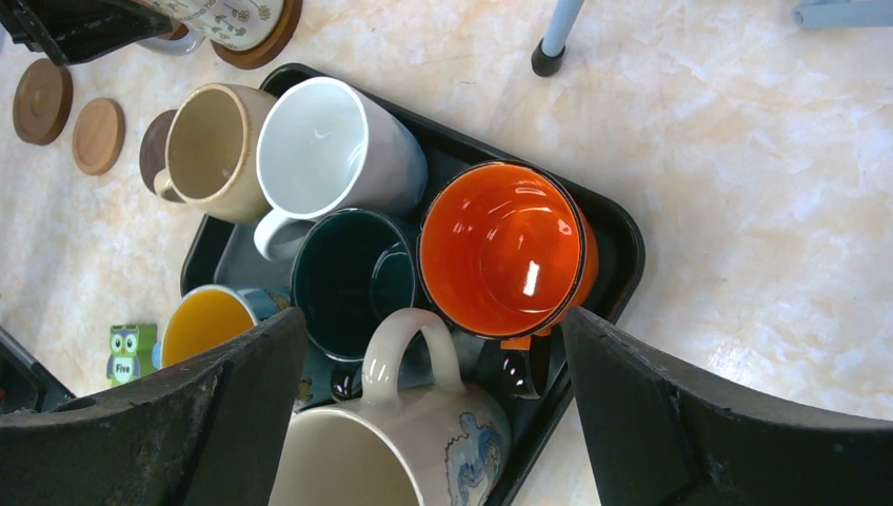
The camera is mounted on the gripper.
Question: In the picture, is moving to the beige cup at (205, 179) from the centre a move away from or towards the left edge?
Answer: towards

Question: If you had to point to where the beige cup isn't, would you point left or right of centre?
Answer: right

